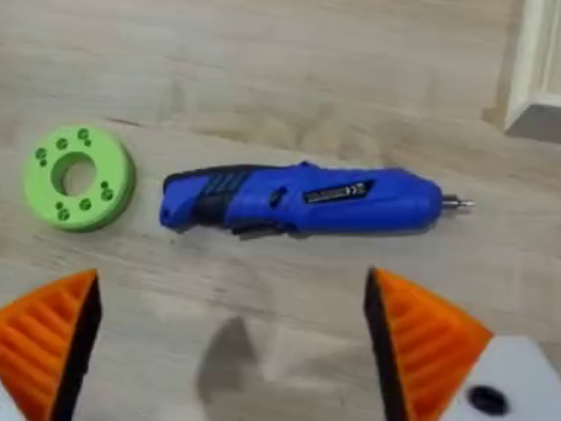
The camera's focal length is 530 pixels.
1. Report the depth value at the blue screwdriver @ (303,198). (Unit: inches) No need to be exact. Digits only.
15
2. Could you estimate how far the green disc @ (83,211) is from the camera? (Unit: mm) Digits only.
422
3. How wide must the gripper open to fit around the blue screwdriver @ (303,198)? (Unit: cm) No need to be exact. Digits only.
5
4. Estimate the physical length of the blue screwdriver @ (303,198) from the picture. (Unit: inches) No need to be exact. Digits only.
9
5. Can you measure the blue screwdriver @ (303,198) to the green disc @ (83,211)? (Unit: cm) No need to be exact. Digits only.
17
